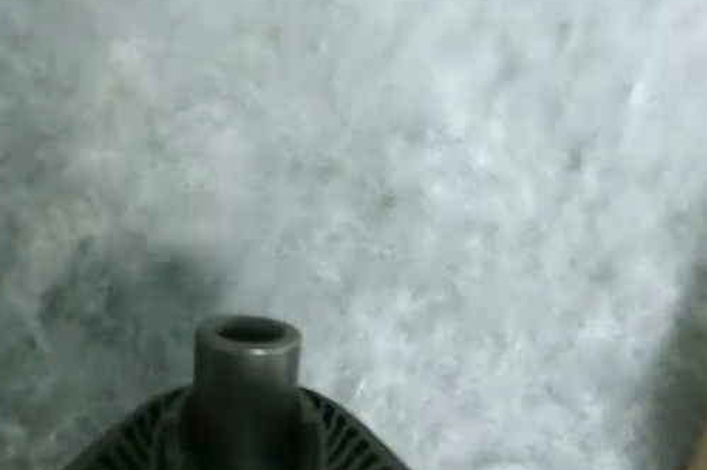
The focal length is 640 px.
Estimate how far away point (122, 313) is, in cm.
14.0
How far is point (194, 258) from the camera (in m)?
0.147
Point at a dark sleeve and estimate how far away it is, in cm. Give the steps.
Pixel: (244, 398)
Endpoints: (180, 425), (315, 425)
Apparent size = 315 - 180 = 135 px
True size ≈ 2.4 cm
Distance from the camera = focal length × true size / apparent size = 640 × 2.4 / 135 = 11.4 cm
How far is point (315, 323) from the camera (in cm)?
15.0
